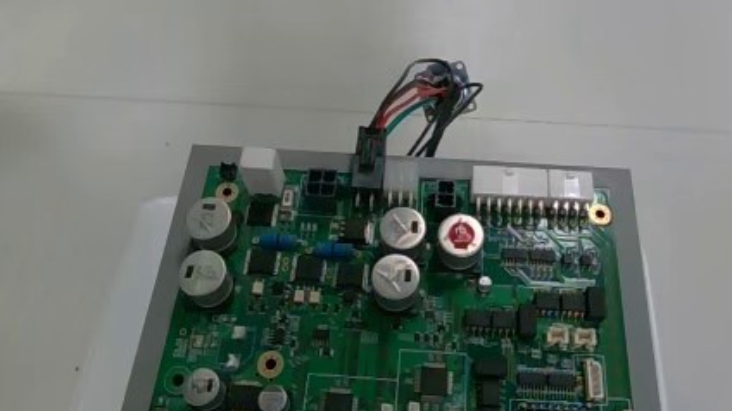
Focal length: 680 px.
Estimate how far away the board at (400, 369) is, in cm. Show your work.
Real span ≈ 17.3 cm
Edges: (162, 354), (629, 385)
Apparent span = √((629 - 162)² + (385 - 354)²) = 468 px
Depth = focal length · real span / apparent span = 680 · 17.3 / 468 = 25.1 cm
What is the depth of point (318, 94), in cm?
49.0
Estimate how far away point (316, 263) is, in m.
0.27
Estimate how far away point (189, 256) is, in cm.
25.7
